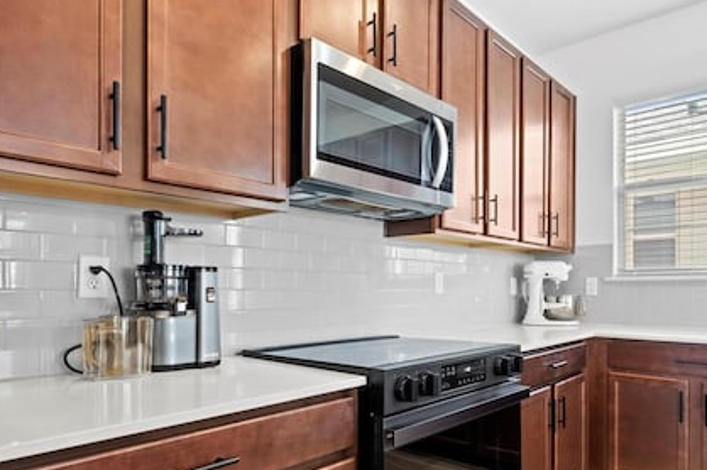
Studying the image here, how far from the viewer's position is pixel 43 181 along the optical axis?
4.35 feet

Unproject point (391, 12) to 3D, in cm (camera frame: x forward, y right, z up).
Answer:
(207, 15, 83)

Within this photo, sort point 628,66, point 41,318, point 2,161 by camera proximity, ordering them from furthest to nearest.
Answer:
point 628,66 > point 41,318 > point 2,161

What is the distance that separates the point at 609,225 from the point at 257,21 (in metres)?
2.68

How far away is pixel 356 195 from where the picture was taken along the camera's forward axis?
1.85 meters

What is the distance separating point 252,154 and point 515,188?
1.73m

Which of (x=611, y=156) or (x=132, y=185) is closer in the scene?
(x=132, y=185)

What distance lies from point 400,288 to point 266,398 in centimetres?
144

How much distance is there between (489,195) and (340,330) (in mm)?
1042

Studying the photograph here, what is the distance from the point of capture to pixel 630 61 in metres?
3.38

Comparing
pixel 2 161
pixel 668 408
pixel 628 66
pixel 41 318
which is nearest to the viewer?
pixel 2 161

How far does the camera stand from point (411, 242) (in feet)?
8.67

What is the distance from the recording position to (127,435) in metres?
0.97

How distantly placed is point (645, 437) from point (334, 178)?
2.13 m

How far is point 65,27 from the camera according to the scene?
4.17 feet

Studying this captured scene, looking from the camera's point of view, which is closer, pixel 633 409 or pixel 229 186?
pixel 229 186

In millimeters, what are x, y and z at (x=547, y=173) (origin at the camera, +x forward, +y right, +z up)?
(3167, 1183, 370)

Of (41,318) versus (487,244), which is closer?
(41,318)

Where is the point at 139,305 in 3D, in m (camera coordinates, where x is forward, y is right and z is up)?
(1.57, -0.61, -0.21)

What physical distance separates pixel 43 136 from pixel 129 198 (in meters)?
0.34

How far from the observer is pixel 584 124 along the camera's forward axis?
11.6ft

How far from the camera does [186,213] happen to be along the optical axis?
5.90 ft

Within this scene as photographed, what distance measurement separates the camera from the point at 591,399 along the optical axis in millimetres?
2678
